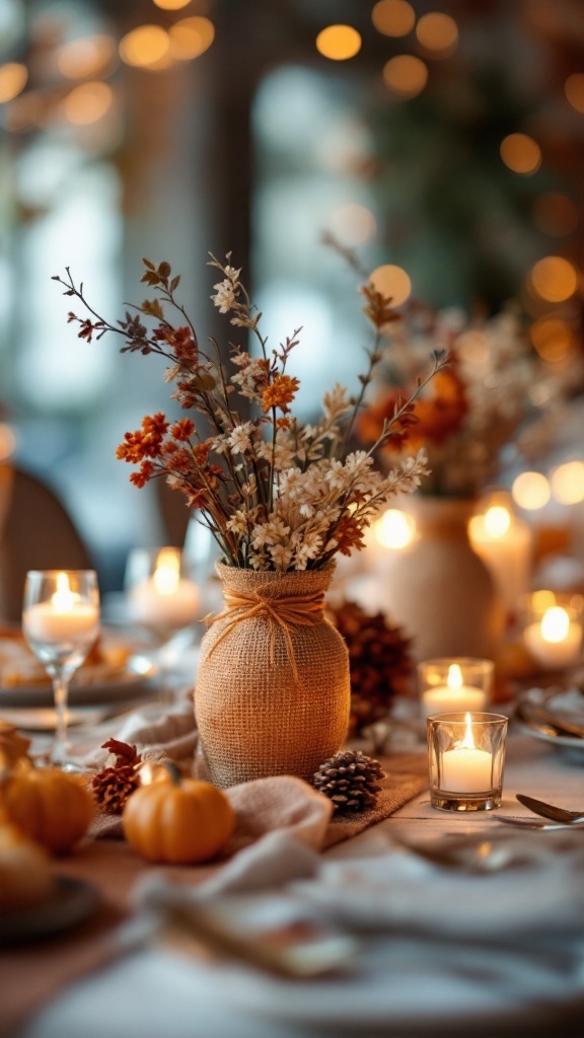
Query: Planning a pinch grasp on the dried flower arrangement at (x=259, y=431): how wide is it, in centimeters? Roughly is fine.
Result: 28 cm
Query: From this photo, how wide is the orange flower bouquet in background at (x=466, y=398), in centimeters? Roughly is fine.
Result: 21 cm
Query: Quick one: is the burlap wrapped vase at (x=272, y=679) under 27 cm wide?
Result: yes
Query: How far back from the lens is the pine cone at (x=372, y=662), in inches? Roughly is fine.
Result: 60 in
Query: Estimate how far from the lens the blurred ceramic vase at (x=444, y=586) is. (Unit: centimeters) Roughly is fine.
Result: 179 cm
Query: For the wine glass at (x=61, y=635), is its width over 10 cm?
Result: no
